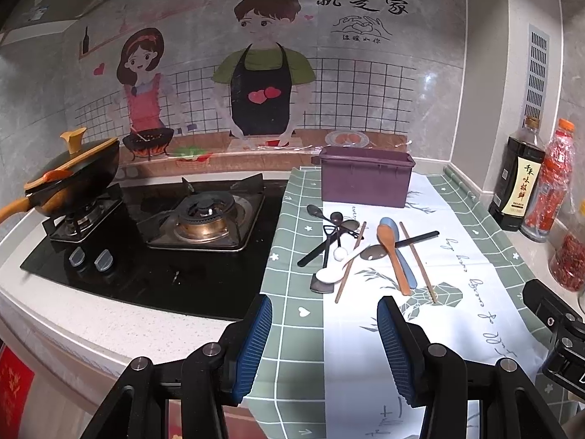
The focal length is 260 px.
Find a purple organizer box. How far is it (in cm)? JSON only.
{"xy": [355, 175], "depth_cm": 50.7}
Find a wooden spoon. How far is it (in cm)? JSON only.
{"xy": [385, 233], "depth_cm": 42.6}
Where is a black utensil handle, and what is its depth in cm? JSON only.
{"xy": [433, 233], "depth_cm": 44.6}
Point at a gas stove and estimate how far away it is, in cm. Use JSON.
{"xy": [141, 245], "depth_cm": 39.3}
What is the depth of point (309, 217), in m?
0.496
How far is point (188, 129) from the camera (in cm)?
62.1
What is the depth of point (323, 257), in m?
0.397
